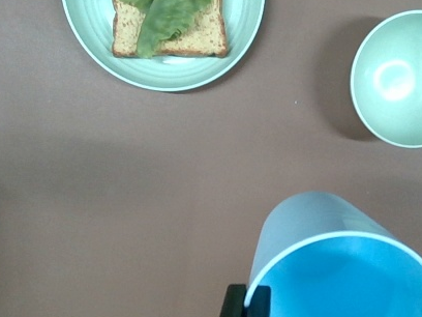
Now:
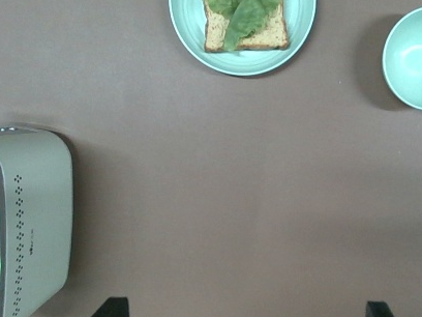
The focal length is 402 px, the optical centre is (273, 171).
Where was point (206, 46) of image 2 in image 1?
[114, 49]
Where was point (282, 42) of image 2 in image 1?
[219, 49]
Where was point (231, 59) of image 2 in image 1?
[151, 67]
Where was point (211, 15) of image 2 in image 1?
[121, 6]
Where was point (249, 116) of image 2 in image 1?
[176, 143]
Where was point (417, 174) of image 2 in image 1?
[388, 221]
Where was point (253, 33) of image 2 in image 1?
[179, 35]
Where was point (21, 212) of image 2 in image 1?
out of view
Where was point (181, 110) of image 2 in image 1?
[84, 132]
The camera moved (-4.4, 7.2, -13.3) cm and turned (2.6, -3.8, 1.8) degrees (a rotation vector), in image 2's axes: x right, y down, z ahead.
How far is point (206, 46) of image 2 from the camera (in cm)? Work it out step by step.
Same point in image 1: (114, 49)
Lens distortion: small
With the camera's turn undone = (114, 49) rotated by (-2.6, 3.8, -1.8) degrees = (142, 76)
Parallax in x = 142 - 206 = -64 px
Pixels from centre = 142 - 273 = -131 px
Depth = (focal length × move right - pixels from centre × move ahead) / parallax = (402 × (-4.4) - (-131) × (-13.3)) / (-64) = (-1768.8 - 1742.3) / (-64) = -3511.1 / (-64) = 54.9 cm
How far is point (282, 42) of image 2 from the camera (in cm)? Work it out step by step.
Same point in image 1: (219, 49)
Lens distortion: small
With the camera's turn undone = (219, 49) rotated by (-2.6, 3.8, -1.8) degrees = (243, 71)
Parallax in x = 243 - 282 = -39 px
Pixels from centre = 243 - 273 = -30 px
Depth = (focal length × move right - pixels from centre × move ahead) / parallax = (402 × (-4.4) - (-30) × (-13.3)) / (-39) = (-1768.8 - 399) / (-39) = -2167.8 / (-39) = 55.6 cm
